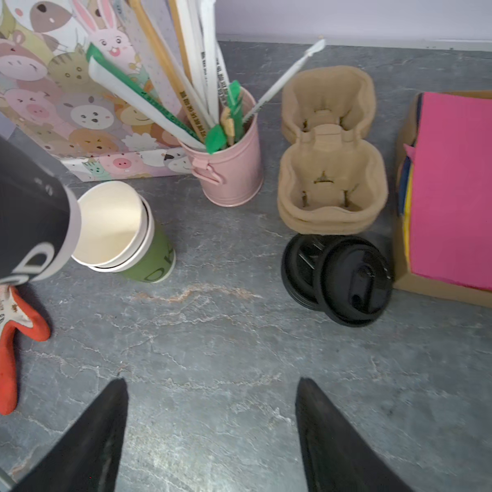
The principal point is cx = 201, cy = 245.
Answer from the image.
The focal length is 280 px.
Roughly where is the lid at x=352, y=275 relative to the camera, in inches? Use x right, y down, z forward for the axes and give x, y, z.
(5.8, 1.4, 11.1)
